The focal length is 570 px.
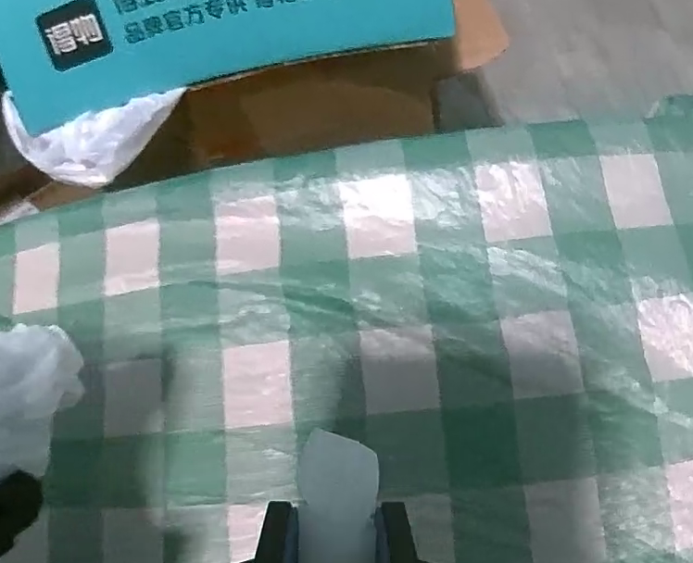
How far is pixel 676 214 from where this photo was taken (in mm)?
230

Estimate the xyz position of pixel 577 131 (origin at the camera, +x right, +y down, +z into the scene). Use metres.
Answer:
(0.107, -0.073, 0.247)

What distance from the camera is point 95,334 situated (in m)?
0.256

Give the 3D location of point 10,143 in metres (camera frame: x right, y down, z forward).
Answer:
(-0.476, -0.217, 0.708)

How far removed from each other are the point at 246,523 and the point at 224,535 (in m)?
0.011

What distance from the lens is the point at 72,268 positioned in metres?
0.270

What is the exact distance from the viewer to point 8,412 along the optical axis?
0.150 metres

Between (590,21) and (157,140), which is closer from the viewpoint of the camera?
(157,140)

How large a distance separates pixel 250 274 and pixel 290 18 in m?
0.226

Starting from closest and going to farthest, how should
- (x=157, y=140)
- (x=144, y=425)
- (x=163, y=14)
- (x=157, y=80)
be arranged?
(x=144, y=425) → (x=163, y=14) → (x=157, y=80) → (x=157, y=140)

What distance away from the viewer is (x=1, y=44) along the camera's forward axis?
360 mm

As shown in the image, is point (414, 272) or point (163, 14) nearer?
point (414, 272)

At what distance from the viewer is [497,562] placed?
19.1 centimetres

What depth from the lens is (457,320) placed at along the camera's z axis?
9.17 inches

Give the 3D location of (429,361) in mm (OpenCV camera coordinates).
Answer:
(34, 32, 229)

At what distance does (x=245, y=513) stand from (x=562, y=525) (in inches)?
4.97

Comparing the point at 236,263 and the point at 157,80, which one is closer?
the point at 236,263

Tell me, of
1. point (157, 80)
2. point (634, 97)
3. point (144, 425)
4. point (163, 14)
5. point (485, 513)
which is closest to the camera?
point (485, 513)

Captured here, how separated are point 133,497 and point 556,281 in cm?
20.3

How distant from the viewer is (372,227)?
0.250 metres

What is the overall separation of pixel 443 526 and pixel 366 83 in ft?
1.196

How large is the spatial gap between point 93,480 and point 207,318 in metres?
0.091

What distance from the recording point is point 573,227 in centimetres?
23.7
